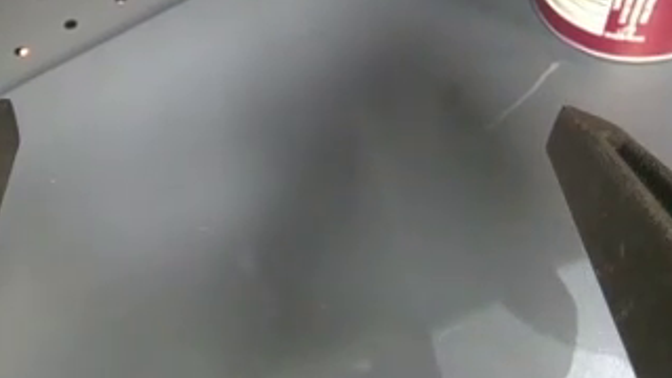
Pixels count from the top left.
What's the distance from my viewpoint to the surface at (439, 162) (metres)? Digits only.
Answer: 0.239
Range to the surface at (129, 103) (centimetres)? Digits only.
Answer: 26.5
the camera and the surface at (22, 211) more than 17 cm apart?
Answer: Yep
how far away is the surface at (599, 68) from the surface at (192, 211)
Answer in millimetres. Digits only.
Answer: 145
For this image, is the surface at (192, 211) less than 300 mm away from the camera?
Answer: Yep
